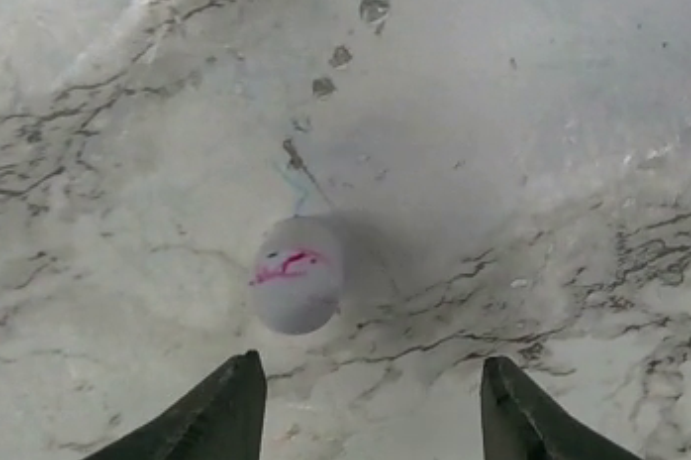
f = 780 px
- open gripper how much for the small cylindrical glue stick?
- 19 mm
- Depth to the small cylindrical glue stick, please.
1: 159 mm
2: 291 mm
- 1: 159 mm
